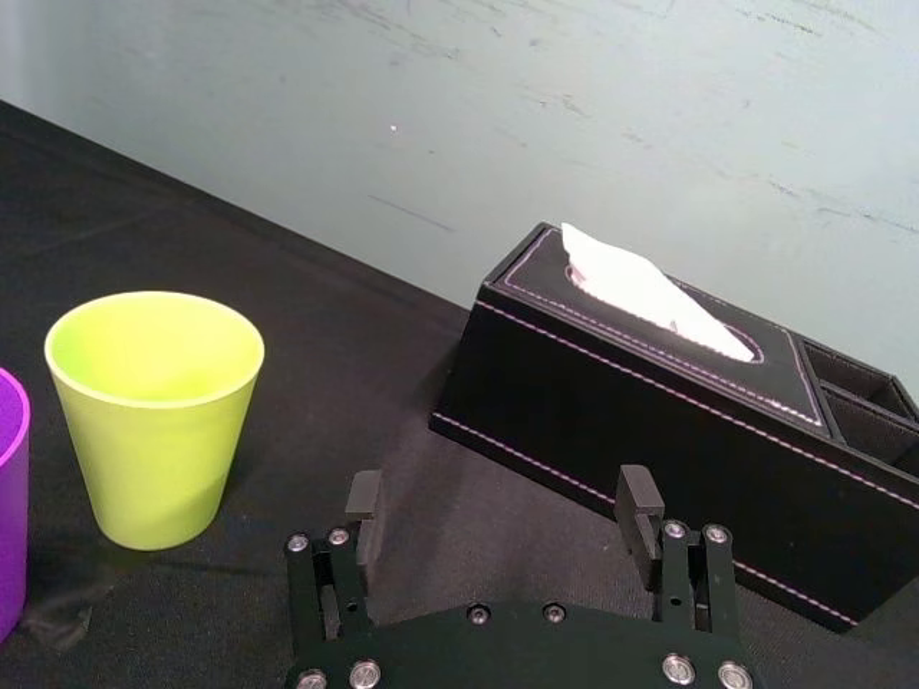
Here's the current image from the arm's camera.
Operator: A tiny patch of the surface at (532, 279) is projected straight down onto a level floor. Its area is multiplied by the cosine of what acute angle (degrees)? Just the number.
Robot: 1
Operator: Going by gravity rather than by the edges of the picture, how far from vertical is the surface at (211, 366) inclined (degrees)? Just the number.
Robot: 9
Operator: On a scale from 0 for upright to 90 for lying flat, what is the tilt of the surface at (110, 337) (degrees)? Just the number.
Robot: 12
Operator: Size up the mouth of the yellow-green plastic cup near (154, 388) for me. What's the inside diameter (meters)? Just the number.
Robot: 0.06
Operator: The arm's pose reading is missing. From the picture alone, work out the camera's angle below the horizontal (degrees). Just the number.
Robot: 31
